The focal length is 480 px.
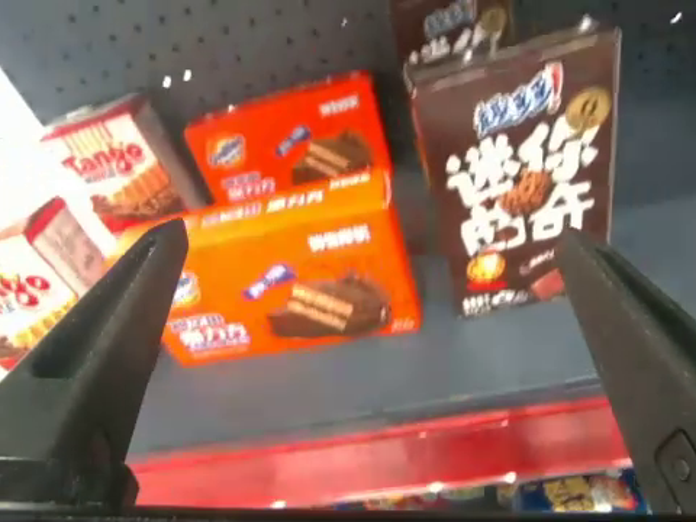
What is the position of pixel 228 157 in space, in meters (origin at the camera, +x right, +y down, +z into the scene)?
(-0.110, -0.095, 0.438)

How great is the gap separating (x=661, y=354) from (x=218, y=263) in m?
0.23

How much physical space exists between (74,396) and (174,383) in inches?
10.46

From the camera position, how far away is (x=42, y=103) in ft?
1.45

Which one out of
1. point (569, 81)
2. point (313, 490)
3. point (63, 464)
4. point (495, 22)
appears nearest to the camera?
point (63, 464)

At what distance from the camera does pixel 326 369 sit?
0.30 m

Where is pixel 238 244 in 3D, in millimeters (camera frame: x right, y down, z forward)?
(-62, -9, 271)

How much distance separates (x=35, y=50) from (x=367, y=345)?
39.3 cm

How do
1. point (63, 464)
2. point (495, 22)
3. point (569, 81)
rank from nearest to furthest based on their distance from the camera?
1. point (63, 464)
2. point (569, 81)
3. point (495, 22)

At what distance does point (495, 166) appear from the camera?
24.0 cm

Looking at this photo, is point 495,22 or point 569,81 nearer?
point 569,81

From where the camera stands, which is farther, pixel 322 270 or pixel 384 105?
pixel 384 105

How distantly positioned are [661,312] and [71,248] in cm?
29.0

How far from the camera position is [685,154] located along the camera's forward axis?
0.37 meters

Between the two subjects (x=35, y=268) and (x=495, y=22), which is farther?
(x=495, y=22)

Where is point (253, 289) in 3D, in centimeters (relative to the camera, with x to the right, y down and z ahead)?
(-5.8, 1.8, 29.0)

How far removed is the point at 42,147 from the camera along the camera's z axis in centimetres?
40.9

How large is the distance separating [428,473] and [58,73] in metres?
0.45

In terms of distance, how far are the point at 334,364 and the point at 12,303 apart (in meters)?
0.20

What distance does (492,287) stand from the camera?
0.28 meters

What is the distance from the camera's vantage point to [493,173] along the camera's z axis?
0.24m

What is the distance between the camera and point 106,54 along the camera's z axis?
418 mm

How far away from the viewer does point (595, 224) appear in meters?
0.26
